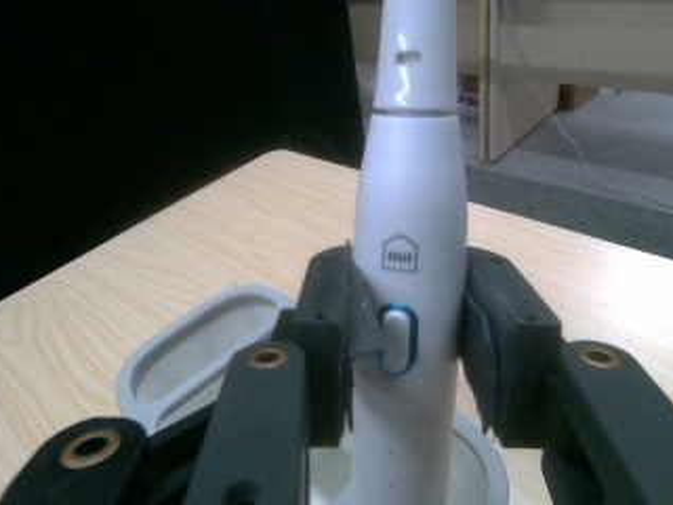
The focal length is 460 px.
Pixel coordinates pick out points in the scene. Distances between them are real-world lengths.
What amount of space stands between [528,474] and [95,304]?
1.229 ft

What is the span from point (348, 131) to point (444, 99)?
4.379 feet

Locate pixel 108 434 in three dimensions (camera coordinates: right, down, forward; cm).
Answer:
(-2.9, 2.4, 6.1)

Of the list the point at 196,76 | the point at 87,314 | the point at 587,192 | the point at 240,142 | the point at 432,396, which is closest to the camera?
the point at 432,396

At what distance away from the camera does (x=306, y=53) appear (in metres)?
1.17

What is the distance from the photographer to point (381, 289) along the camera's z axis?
0.09 m

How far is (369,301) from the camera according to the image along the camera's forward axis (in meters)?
0.09

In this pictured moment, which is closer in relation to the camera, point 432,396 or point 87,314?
point 432,396

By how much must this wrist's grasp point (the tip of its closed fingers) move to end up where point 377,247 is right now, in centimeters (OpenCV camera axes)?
(-0.8, -0.7, -2.5)

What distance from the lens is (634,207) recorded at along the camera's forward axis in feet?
4.63

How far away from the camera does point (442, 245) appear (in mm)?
85

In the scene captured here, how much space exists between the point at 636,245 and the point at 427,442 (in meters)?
1.47

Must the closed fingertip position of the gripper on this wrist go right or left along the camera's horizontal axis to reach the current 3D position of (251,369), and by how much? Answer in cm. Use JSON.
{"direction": "left", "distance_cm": 2.8}

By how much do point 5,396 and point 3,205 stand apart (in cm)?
52.7

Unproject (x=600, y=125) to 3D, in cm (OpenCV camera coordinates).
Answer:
(109.4, -52.8, 182.1)

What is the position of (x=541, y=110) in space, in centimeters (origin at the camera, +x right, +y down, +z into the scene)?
(85.1, -58.9, 183.8)

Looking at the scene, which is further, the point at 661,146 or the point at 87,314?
the point at 661,146

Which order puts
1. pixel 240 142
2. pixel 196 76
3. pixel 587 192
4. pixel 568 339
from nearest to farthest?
pixel 568 339 < pixel 196 76 < pixel 240 142 < pixel 587 192

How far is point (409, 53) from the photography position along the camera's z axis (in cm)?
8.1

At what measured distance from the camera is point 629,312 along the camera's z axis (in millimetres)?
297

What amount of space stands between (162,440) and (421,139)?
0.208 feet

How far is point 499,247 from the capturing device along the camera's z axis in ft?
1.23

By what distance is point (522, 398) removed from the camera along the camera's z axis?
73 millimetres

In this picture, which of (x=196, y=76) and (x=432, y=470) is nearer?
(x=432, y=470)

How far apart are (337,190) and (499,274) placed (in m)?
0.42

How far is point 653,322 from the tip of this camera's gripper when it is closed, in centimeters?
26.3

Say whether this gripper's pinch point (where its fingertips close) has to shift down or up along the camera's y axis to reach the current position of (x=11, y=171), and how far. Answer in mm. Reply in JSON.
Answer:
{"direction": "up", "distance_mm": 135}
